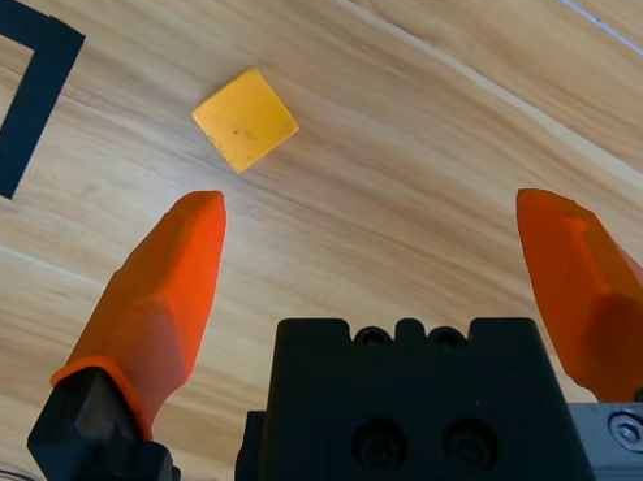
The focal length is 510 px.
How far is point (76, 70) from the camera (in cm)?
27.6
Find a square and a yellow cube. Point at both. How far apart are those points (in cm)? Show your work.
Square: pixel (26, 104), depth ≈ 27.5 cm
Yellow cube: pixel (245, 118), depth ≈ 28.9 cm
Difference in the image plane ≈ 11.7 cm
Depth difference = 28.9 − 27.5 = 1.4 cm
Total distance = √(difference in the image plane² + depth difference²) = √(11.7² + 1.4²) = 11.8 cm
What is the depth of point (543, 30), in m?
0.315
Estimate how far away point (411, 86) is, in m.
0.309
